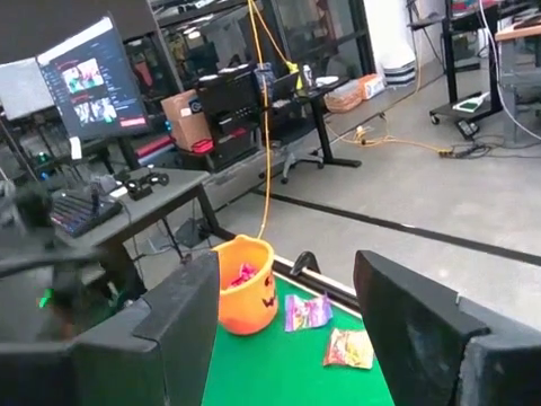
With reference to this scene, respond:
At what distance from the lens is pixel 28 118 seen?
3115 millimetres

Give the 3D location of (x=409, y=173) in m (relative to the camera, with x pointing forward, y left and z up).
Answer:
(3.046, -1.146, 0.246)

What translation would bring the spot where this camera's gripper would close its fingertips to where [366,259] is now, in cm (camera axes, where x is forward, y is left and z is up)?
(-1.1, -1.8, 0.4)

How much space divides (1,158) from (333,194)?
2.83 metres

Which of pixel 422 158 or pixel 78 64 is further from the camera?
pixel 422 158

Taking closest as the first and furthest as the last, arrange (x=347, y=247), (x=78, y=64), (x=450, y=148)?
(x=78, y=64)
(x=347, y=247)
(x=450, y=148)

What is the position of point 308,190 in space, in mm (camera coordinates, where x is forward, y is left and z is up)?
(3340, -341, 117)

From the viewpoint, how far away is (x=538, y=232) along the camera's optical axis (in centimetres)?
198.8

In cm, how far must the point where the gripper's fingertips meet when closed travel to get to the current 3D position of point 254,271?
64.1

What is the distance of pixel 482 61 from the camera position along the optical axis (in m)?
4.98

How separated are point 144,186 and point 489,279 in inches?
65.28

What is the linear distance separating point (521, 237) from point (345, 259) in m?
0.95

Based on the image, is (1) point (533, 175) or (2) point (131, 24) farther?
(2) point (131, 24)

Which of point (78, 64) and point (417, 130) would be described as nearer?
point (78, 64)

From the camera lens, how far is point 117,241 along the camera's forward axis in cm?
102.2

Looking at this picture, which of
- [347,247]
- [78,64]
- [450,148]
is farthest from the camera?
[450,148]

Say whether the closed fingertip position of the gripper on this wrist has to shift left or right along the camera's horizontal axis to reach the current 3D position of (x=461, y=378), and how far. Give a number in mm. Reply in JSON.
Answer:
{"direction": "right", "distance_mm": 24}

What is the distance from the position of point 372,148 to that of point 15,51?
11.127 feet

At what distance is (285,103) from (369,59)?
3426 millimetres

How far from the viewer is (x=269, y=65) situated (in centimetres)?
297.5

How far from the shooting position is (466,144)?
10.439ft

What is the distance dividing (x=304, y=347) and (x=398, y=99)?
5.02 m

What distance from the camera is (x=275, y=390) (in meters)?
0.57

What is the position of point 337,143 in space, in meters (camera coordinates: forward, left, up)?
(4.180, -0.758, 0.670)

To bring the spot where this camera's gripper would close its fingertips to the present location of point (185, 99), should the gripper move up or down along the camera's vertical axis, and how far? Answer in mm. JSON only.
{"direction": "up", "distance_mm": 718}

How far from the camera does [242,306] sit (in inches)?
25.10

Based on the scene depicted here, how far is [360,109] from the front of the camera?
5.11 metres
